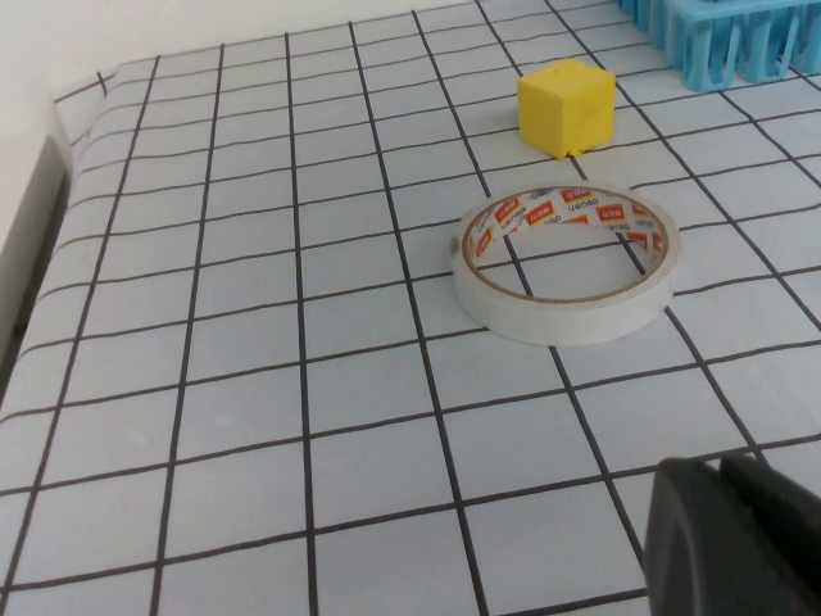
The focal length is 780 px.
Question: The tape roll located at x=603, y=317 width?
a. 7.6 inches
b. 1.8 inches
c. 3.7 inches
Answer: c

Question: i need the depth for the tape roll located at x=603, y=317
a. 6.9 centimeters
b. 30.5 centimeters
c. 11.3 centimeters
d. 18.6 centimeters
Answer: b

